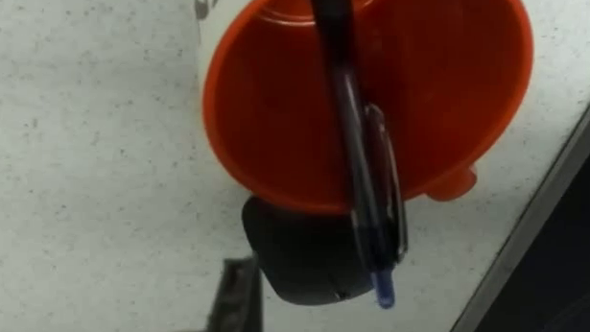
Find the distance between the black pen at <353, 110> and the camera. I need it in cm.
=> 19.5cm
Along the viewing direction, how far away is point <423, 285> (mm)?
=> 410mm
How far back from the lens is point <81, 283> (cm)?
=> 35.9cm
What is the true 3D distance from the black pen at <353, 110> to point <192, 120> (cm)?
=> 11.7cm
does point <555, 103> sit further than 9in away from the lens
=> Yes
